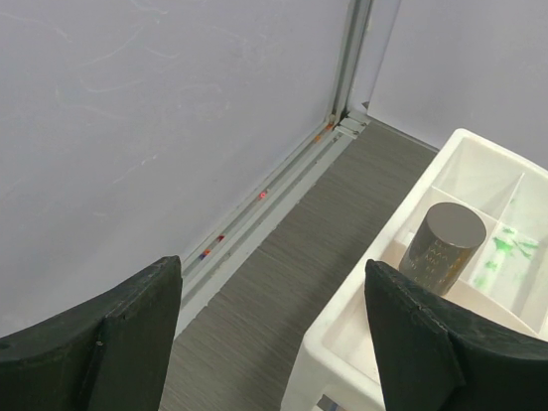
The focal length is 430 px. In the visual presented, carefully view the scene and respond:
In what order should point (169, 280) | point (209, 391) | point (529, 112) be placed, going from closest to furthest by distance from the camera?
1. point (169, 280)
2. point (209, 391)
3. point (529, 112)

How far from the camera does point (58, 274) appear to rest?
0.40 meters

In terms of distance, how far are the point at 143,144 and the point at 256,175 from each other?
0.895 ft

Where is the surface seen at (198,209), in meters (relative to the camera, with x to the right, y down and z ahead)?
(-0.100, 0.006, 0.567)

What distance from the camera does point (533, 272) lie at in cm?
32.1

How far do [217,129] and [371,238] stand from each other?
0.26 metres

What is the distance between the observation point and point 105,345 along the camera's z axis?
0.08 metres

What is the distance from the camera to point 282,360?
0.48 m

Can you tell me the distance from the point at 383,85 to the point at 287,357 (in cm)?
48.9

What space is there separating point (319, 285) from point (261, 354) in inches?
4.58

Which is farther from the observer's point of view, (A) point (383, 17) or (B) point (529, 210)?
(A) point (383, 17)

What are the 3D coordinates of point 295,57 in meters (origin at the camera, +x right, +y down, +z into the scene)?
(0.029, -0.202, 0.588)

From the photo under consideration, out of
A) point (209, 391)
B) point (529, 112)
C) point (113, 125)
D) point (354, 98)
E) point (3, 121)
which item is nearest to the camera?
point (3, 121)

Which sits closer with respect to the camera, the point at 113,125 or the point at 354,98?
the point at 113,125

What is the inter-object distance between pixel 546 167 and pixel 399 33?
30.9 centimetres

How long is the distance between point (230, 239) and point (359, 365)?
35.6 cm

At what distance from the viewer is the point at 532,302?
0.952ft

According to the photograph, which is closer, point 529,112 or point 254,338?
point 254,338

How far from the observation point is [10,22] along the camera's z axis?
0.861ft

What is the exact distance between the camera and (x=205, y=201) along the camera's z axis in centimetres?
57.2

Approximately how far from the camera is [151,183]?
454 millimetres

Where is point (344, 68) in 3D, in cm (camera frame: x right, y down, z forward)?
(12.2, -23.4, 74.1)

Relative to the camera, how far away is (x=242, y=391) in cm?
45.4
